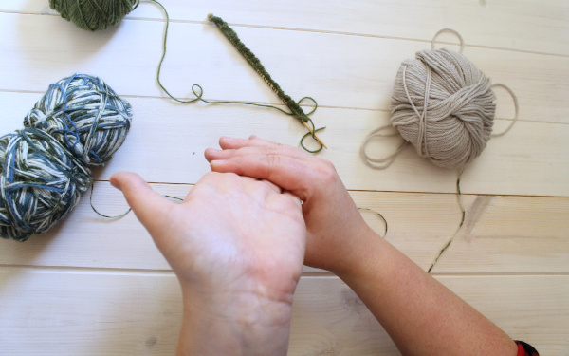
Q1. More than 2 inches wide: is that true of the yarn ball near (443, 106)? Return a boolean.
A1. true

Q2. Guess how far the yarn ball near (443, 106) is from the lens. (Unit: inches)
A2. 17.5 inches, roughly.

